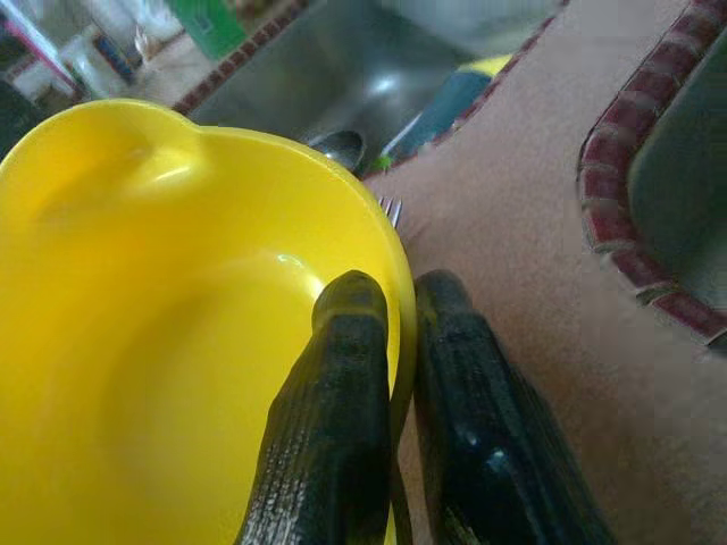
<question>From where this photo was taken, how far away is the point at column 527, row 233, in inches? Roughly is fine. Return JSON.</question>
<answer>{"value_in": 7}</answer>
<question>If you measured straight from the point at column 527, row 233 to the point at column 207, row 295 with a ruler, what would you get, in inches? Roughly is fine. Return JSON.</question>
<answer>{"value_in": 5}</answer>
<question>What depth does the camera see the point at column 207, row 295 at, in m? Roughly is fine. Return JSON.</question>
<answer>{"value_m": 0.15}</answer>
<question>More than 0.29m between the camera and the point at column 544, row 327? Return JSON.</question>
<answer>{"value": false}</answer>
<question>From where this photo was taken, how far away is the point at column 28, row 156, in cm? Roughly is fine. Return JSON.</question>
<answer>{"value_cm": 12}</answer>
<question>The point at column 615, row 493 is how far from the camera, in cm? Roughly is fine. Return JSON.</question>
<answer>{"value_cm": 11}</answer>
